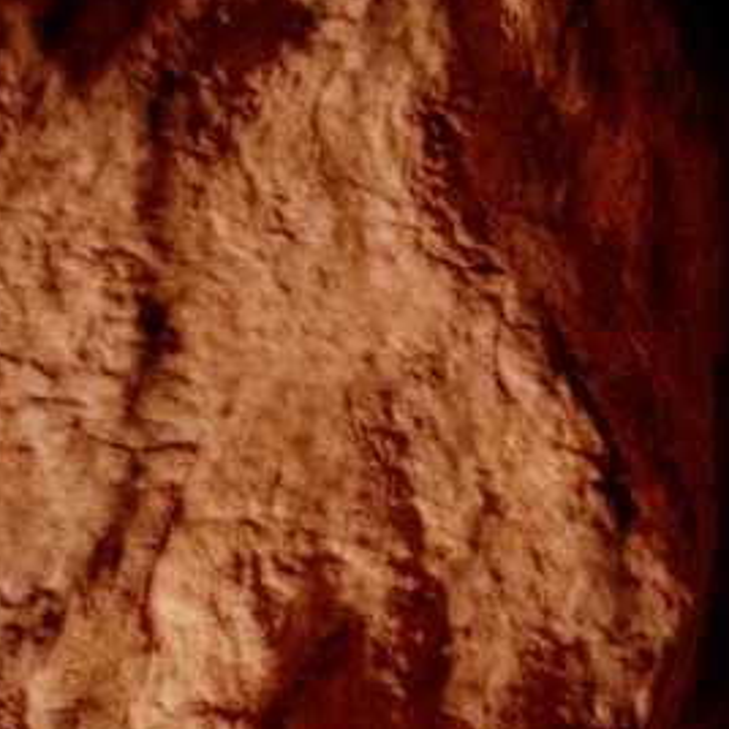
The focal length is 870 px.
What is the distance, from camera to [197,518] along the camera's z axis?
1.98 metres

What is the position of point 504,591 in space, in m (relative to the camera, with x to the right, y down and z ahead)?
(0.34, 0.53, 2.10)

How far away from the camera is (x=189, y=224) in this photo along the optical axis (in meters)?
2.15

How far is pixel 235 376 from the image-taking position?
2.08 metres

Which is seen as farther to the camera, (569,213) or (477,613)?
(569,213)

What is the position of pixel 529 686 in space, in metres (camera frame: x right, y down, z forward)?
(0.40, 0.75, 2.10)

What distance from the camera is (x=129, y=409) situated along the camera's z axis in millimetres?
2006

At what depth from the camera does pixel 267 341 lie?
2122 mm

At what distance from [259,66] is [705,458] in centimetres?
176

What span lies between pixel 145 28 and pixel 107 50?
0.38ft

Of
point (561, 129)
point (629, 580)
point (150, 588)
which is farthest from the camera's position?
point (561, 129)

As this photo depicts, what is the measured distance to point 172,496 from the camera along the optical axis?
6.49 ft

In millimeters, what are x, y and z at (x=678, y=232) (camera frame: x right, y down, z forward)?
(1103, -463, 2891)

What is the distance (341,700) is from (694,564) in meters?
0.98

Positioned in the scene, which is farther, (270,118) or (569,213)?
(569,213)

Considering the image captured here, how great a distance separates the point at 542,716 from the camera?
2.10m

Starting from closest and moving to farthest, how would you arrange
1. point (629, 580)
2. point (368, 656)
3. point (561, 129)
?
point (368, 656) → point (629, 580) → point (561, 129)

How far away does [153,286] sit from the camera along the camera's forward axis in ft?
6.85

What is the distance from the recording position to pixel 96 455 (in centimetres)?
197

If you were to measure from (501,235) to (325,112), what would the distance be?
0.60m

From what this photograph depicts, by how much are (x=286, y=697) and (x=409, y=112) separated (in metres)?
1.51

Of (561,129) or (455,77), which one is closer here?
(455,77)

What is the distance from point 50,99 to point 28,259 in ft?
1.35
